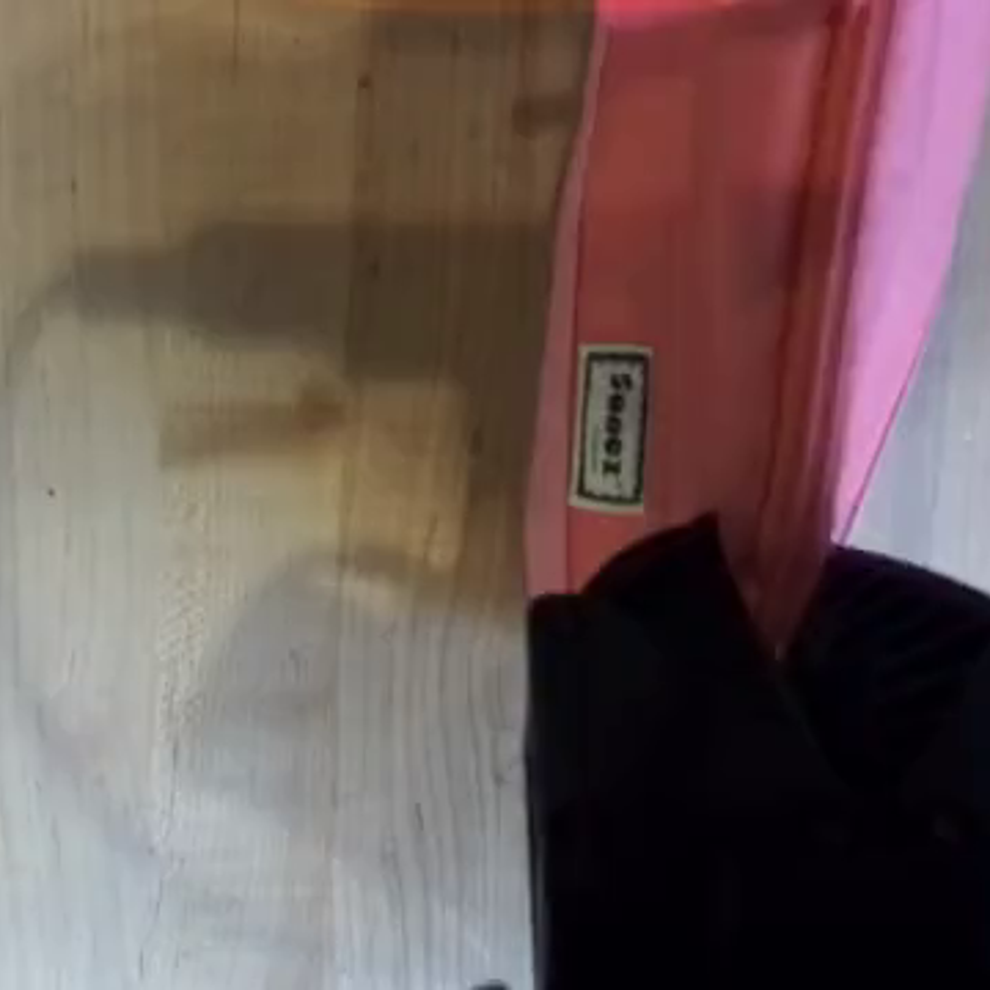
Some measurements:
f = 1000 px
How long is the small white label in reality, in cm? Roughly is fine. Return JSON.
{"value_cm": 3}

